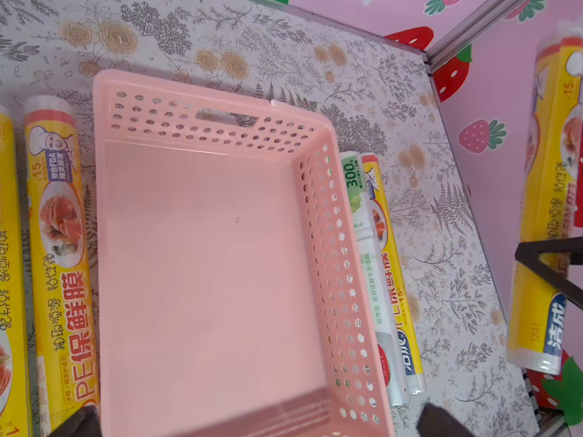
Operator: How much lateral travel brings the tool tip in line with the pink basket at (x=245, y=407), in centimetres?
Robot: left 2.0
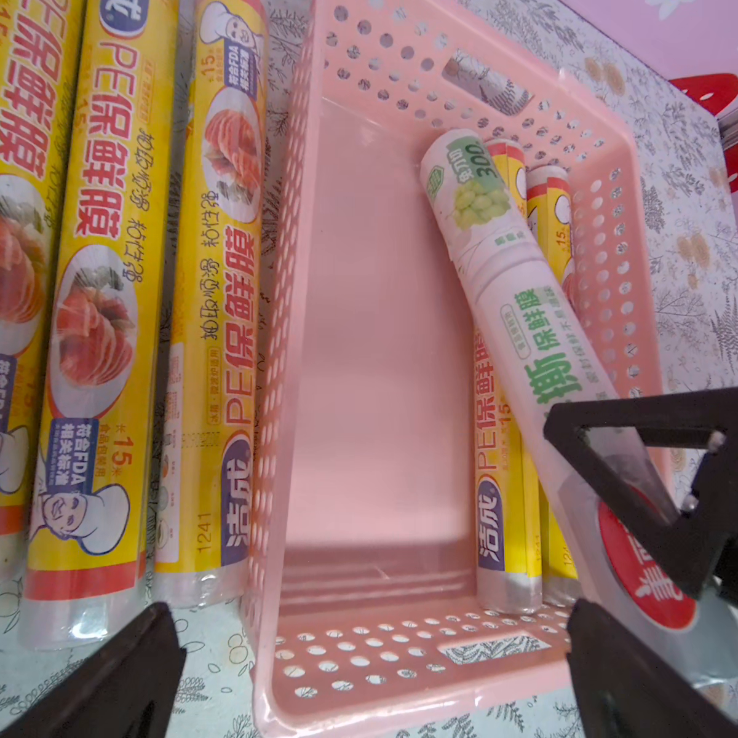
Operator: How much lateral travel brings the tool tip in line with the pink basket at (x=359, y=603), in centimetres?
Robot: left 1.2
